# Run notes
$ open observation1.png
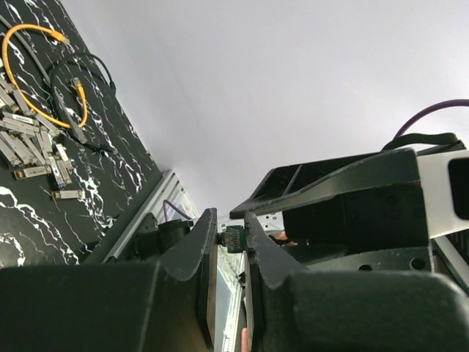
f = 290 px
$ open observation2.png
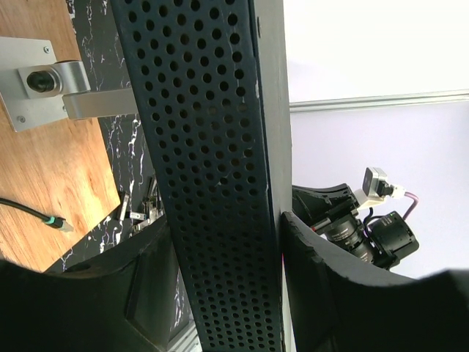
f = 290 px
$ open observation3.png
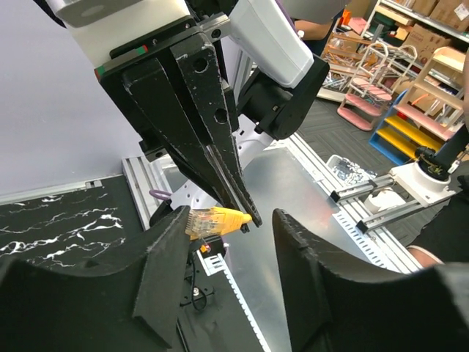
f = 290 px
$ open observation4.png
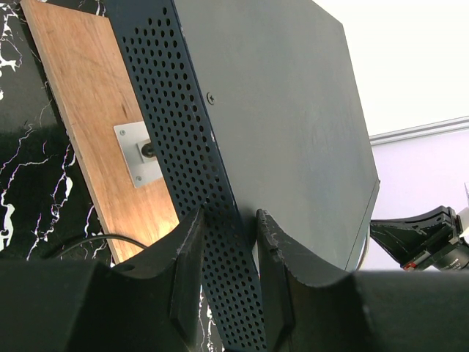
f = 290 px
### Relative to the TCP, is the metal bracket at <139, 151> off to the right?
no

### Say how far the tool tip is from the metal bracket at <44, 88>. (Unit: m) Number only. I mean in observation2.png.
0.301

